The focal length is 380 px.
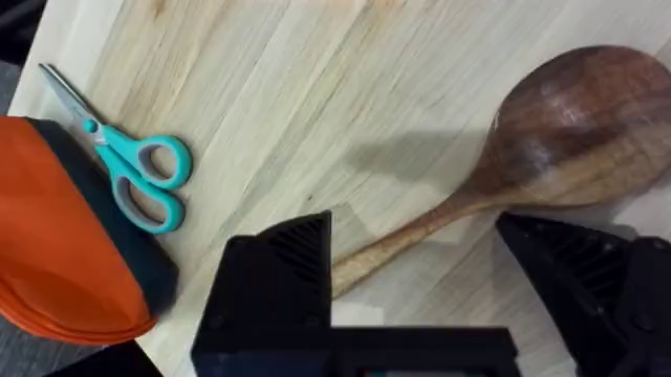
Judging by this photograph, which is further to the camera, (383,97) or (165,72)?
(165,72)

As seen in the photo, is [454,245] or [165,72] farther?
[165,72]

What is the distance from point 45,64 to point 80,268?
0.21 metres

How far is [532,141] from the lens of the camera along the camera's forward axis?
0.19 m

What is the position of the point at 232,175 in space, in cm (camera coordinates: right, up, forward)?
(-7.3, 1.3, 27.9)

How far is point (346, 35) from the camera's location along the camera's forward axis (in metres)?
0.23

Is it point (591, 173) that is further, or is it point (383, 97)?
point (383, 97)

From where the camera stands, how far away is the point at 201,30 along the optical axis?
0.28 m

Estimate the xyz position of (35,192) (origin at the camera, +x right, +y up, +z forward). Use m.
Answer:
(-0.229, 0.000, 0.294)

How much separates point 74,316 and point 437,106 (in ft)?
0.87

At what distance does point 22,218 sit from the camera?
280 mm

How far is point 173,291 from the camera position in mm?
312

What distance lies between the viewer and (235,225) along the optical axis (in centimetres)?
28.1

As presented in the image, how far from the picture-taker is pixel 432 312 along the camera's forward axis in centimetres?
22.7

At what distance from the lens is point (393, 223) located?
23.2cm

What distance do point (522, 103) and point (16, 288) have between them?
0.32 meters

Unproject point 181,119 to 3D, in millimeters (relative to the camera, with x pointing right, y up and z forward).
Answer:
(-116, 56, 294)

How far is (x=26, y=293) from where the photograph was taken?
9.75 inches

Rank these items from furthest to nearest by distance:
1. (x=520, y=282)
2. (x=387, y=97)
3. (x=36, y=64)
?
(x=36, y=64)
(x=387, y=97)
(x=520, y=282)

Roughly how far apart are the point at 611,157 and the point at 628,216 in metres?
0.03

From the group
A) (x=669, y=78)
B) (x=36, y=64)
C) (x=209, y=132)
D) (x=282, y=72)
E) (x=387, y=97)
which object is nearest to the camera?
(x=669, y=78)

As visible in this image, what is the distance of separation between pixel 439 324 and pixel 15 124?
37.6 cm

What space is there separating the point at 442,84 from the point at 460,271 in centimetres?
10.7
